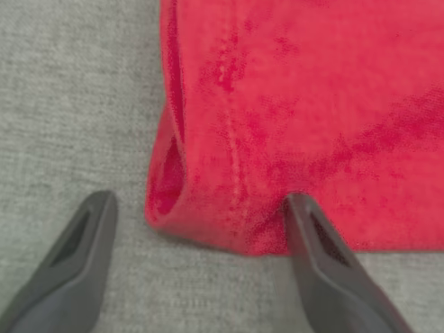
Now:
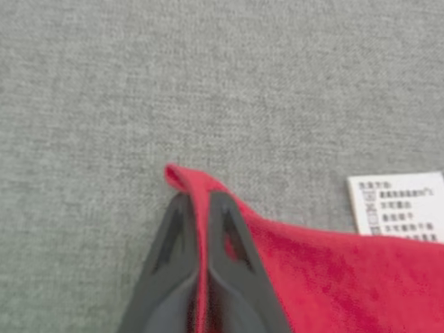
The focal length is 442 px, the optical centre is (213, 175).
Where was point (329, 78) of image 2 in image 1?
out of view
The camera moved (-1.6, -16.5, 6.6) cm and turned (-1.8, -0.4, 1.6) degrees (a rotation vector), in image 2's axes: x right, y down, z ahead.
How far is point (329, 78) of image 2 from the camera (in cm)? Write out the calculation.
Match in image 1: out of view, so can't triangulate
Estimated depth ≈ 13.6 cm
